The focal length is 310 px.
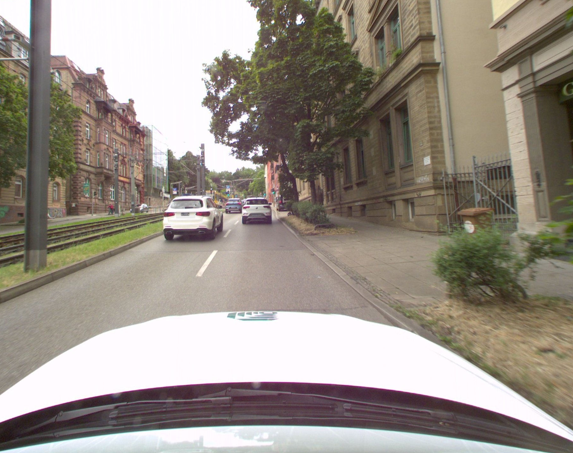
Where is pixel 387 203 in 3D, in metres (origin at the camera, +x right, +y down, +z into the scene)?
(4.00, -0.96, 13.17)

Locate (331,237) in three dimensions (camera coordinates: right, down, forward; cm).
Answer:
(147, 34, 1108)

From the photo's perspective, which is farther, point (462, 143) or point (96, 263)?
point (462, 143)

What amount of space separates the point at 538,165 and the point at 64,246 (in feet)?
40.6

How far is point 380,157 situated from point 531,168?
7060 mm

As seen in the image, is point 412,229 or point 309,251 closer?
point 309,251

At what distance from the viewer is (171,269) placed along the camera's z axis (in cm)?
661

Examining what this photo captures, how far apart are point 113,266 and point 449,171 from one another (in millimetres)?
9716

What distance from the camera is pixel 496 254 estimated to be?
11.6 ft

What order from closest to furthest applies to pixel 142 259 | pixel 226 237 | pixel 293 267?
pixel 293 267
pixel 142 259
pixel 226 237

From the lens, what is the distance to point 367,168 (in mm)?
15092

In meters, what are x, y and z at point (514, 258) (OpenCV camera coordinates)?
(2.52, 0.33, 3.88)

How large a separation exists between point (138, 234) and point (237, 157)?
10.2 metres

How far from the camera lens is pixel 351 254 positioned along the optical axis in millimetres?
7942

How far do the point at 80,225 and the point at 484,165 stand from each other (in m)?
19.8

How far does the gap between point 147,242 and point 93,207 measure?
3868 centimetres

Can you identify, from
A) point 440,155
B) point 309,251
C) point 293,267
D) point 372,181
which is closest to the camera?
point 293,267

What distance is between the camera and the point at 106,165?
43.6m

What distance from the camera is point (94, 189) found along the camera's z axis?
41.4 metres

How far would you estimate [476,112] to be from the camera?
9898 mm

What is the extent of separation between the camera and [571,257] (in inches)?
110

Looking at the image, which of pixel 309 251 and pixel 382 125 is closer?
pixel 309 251

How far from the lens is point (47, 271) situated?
5.73m
